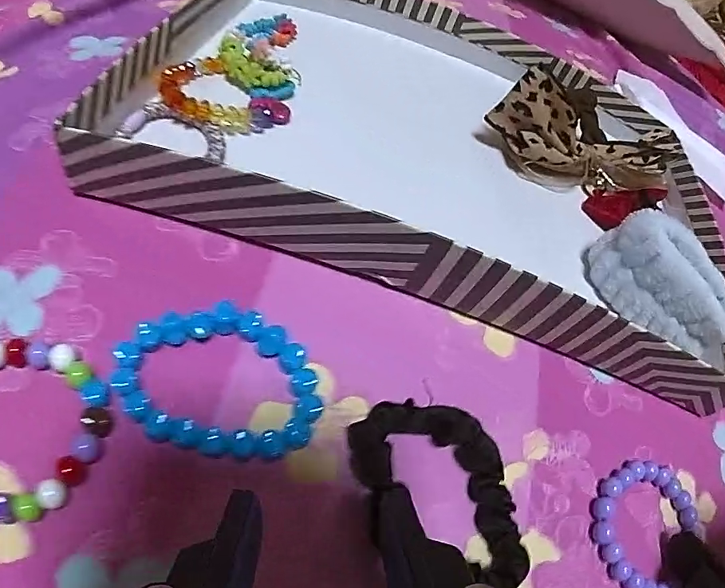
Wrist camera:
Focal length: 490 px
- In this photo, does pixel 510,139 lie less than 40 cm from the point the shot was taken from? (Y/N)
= Y
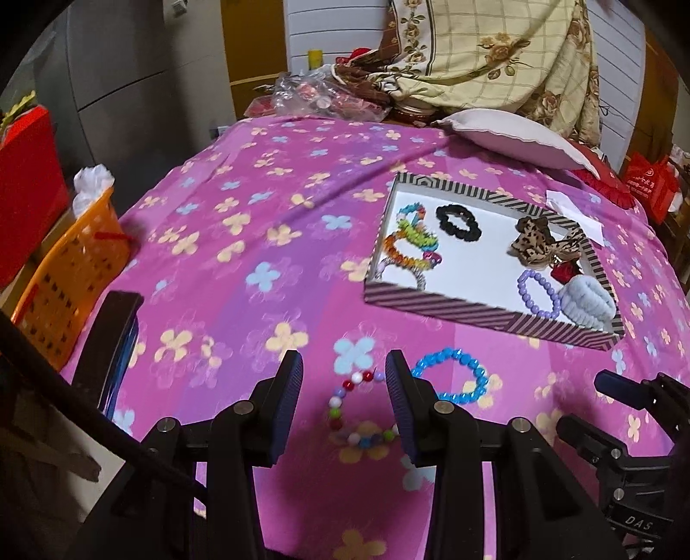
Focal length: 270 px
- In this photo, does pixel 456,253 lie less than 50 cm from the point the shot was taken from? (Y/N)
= Y
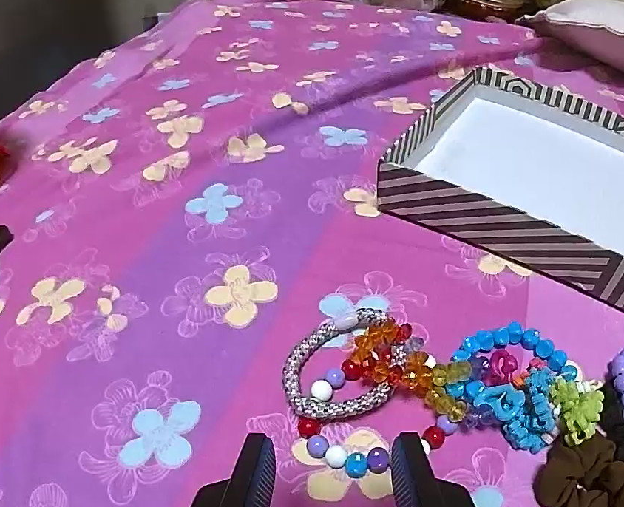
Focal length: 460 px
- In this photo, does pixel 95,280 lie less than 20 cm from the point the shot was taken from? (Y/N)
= N
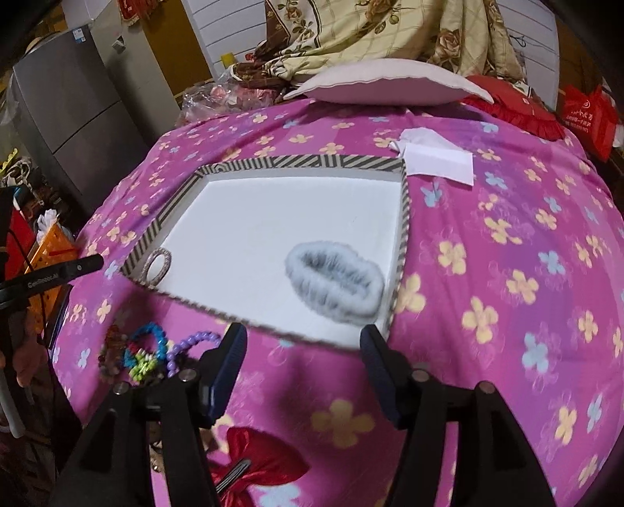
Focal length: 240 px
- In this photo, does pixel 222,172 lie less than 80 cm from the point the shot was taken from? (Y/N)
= Y
